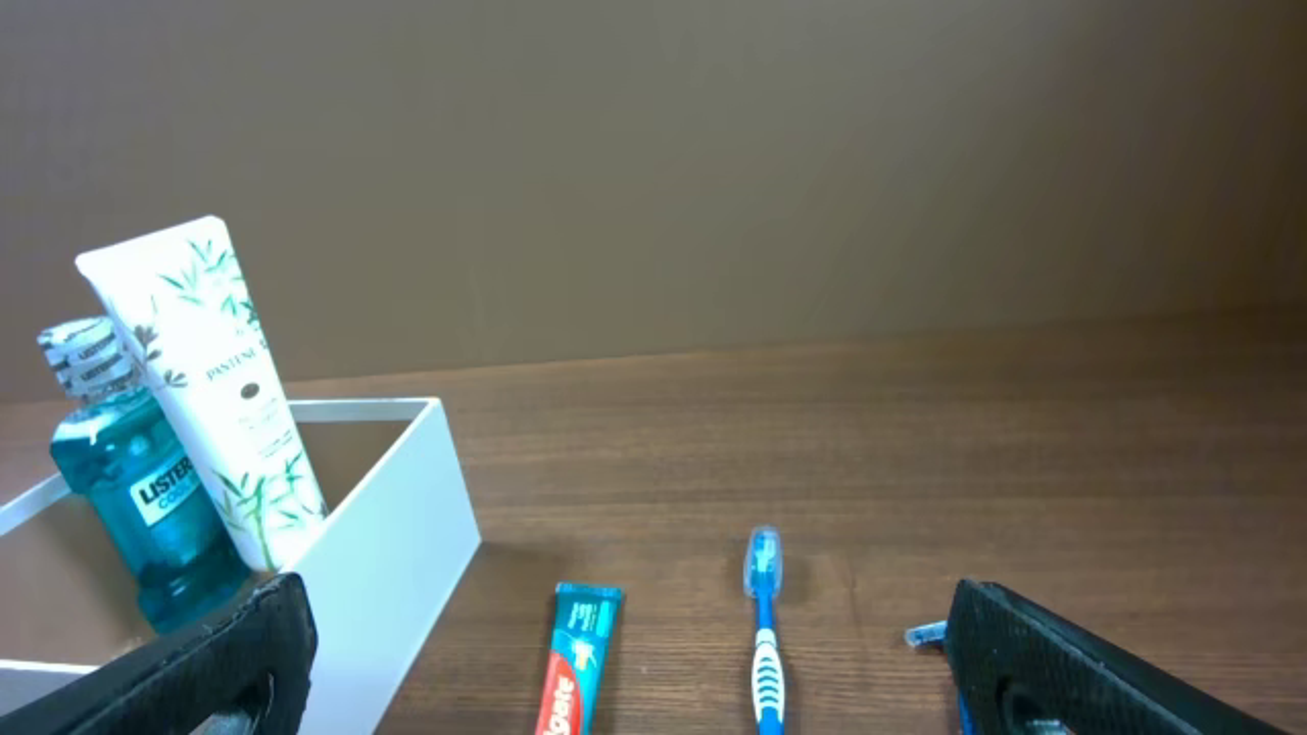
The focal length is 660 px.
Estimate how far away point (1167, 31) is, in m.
0.481
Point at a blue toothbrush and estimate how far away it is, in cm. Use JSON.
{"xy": [764, 542], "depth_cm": 34.4}
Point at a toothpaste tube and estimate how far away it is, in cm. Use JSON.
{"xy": [587, 603], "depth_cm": 33.6}
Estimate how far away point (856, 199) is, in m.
0.553
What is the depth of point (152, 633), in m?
0.370
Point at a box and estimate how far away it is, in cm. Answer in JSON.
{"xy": [389, 558], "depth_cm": 30.9}
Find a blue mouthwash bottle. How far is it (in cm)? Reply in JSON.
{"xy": [115, 448], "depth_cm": 31.4}
